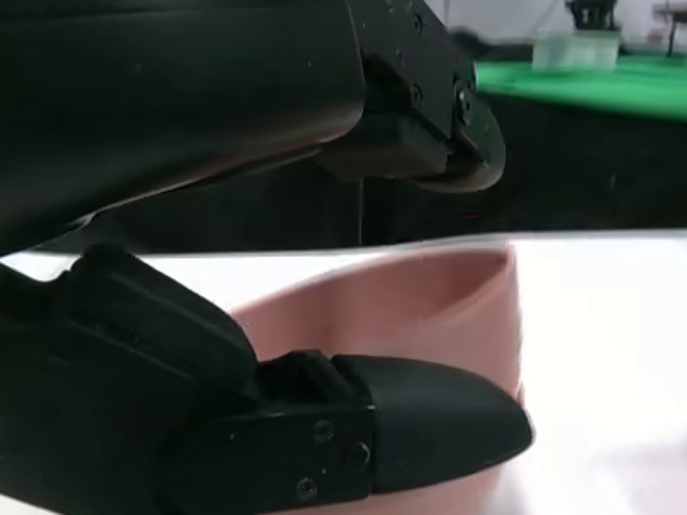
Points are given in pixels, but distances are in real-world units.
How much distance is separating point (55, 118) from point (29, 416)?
42 mm

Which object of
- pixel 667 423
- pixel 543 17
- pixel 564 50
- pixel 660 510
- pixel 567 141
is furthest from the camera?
pixel 543 17

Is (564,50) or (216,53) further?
(564,50)

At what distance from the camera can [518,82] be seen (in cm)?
79.7

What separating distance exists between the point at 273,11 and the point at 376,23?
37 mm

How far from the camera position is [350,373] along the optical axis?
0.115 meters

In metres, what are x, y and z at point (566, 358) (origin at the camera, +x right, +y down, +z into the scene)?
(0.114, 0.052, 0.340)

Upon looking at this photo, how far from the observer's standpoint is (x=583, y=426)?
0.908 feet

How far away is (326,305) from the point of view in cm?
23.5

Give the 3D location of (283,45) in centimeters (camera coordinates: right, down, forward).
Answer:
(-0.7, -2.4, 7.9)

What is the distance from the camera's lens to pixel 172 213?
812 millimetres

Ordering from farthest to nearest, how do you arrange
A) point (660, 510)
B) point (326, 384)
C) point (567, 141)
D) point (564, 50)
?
point (564, 50)
point (567, 141)
point (660, 510)
point (326, 384)

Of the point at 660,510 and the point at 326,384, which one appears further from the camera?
the point at 660,510

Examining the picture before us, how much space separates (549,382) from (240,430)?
0.249 metres

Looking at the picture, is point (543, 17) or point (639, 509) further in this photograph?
point (543, 17)

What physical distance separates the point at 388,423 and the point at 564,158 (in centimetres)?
75.6

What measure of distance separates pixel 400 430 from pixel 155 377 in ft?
0.132

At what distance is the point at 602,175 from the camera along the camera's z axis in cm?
80.9

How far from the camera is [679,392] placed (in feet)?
0.991

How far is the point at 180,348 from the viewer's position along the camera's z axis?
0.315ft

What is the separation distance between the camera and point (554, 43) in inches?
37.09

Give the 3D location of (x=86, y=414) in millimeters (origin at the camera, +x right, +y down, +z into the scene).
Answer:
(-33, 21, 89)

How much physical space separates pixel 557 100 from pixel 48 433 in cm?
78.3
